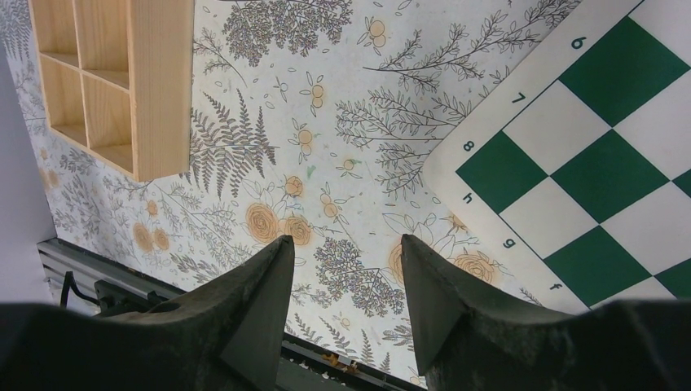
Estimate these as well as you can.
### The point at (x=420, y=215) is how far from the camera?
around 24.5 cm

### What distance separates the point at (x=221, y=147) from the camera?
around 32.7 cm

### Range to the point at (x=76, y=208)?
around 51.7 cm

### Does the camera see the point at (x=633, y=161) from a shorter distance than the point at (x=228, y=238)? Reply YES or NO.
YES

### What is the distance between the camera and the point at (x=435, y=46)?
around 21.1 cm

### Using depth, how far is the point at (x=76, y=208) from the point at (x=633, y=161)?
around 64.7 cm

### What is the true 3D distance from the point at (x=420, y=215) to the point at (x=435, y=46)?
around 10.8 cm

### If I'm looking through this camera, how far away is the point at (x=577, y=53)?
around 17.7 cm

